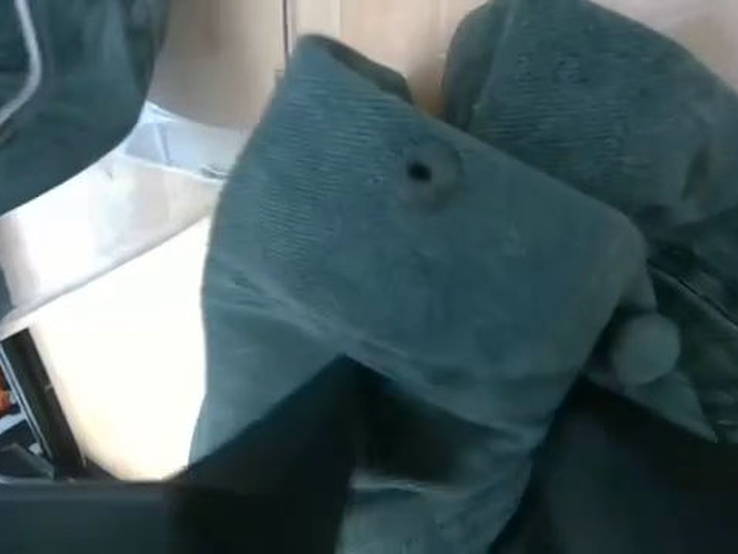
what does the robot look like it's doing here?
Handling or arranging a garment
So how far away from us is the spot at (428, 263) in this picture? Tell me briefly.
Maybe 7.9 cm.
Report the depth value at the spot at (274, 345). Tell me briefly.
9.3 cm from the camera.
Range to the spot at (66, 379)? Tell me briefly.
That's 37.4 cm.
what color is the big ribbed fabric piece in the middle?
Muted grey-teal
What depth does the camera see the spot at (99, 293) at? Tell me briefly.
The depth is 28.0 cm.
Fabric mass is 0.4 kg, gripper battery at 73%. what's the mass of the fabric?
The fabric's mass is 0.4 kg.
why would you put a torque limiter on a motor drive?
It slips or disengages on overload so the motor and gearing don't get damaged.
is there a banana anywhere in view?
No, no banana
